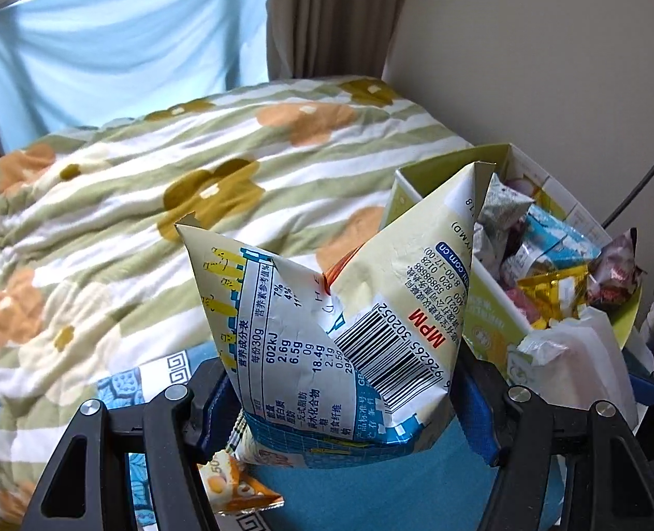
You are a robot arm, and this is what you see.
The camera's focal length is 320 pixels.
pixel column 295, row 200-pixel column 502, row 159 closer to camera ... Pixel column 502, row 159.
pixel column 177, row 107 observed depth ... 97.3 cm.
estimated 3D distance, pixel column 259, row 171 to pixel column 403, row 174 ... 52.7 cm.
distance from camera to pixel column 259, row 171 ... 78.4 cm.
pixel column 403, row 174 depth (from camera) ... 34.8 cm.
